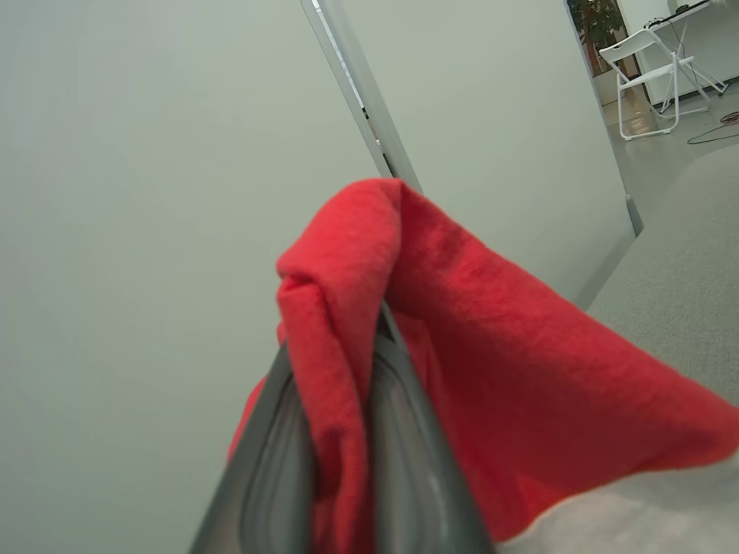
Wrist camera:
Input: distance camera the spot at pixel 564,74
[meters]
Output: About 1.140 meters.
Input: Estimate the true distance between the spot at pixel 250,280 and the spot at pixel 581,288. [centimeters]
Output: 94.0 centimeters or so.
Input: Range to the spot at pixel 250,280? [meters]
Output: 0.528 meters, roughly.
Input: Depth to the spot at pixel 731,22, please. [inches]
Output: Maybe 113.4 inches.
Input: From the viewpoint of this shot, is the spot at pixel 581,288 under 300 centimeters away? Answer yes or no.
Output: Yes.
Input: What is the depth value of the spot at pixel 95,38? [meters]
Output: That's 0.408 meters.
